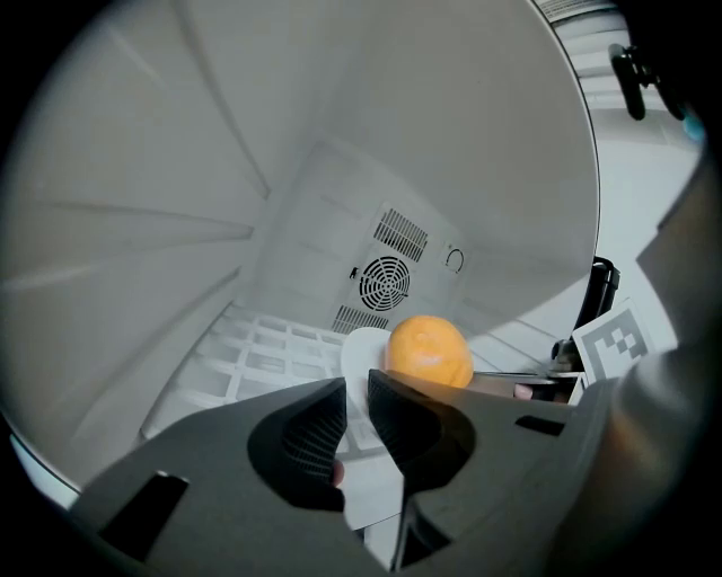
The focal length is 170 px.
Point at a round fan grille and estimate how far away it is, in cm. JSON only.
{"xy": [385, 280], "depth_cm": 22.8}
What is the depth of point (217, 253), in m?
0.08
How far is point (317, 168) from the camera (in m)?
0.17
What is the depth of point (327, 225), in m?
0.19
